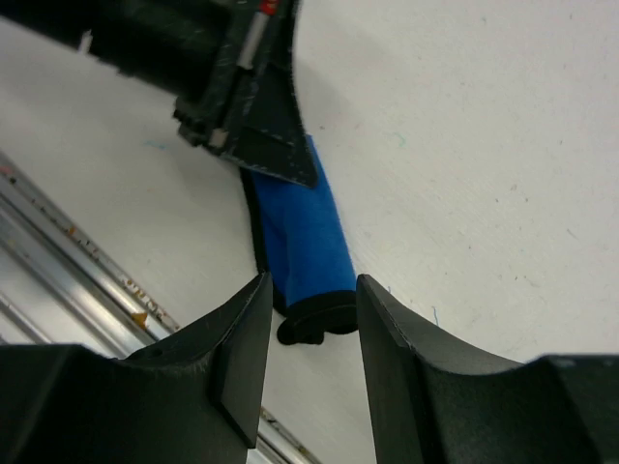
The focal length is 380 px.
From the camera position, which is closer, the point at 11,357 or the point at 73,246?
the point at 11,357

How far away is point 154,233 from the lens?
0.928ft

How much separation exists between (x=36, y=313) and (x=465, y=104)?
14.68 inches

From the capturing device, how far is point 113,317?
0.886 feet

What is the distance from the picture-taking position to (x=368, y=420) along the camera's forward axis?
0.281 m

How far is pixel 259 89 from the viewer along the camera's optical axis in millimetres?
221

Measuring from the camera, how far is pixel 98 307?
27.0 cm

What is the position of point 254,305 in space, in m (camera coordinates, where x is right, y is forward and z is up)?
(-0.018, 0.108, -0.019)

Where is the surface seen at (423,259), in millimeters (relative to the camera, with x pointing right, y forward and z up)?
(85, 304, -17)

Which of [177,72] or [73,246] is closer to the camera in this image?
[177,72]

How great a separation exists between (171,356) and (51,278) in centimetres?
25.5

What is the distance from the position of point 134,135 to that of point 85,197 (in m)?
0.059

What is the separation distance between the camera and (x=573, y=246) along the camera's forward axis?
32.1 centimetres

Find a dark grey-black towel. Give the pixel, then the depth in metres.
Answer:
(314, 322), 0.230 metres

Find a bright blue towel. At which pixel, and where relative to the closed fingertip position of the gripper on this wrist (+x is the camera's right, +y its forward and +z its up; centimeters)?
[302, 237], offset (-0.9, 10.2, 1.8)

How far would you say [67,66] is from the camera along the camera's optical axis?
0.963ft

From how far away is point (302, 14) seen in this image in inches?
12.74

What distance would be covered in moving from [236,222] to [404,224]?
0.436 feet

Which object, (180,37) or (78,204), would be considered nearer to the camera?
(180,37)
